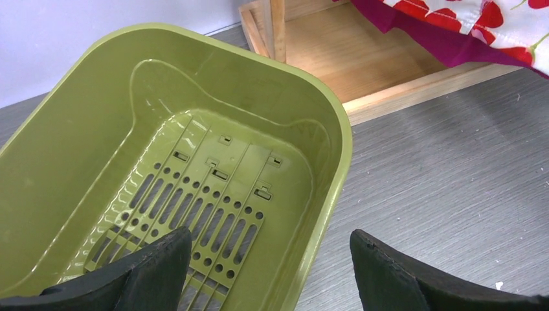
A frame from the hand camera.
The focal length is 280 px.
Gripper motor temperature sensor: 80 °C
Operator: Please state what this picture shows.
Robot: The picture shows an olive-green plastic basket with a slotted base, with a light wooden structure and a patterned red and white fabric nearby and two dark gripper fingers in the foreground.
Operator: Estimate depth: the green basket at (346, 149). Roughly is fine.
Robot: 21 cm.
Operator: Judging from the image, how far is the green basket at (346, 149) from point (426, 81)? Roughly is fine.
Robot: 22 cm.
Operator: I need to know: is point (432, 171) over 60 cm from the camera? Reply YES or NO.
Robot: NO.
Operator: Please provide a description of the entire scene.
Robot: An empty olive-green plastic basket with slots and holes in its base rests on a grey, wood-grained surface. Behind it is a light wooden structure, partly covered by a white fabric with a red pattern and a magenta edge. Two dark gripper fingers extend into view from the bottom of the image.
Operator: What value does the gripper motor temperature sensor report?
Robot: 80 °C
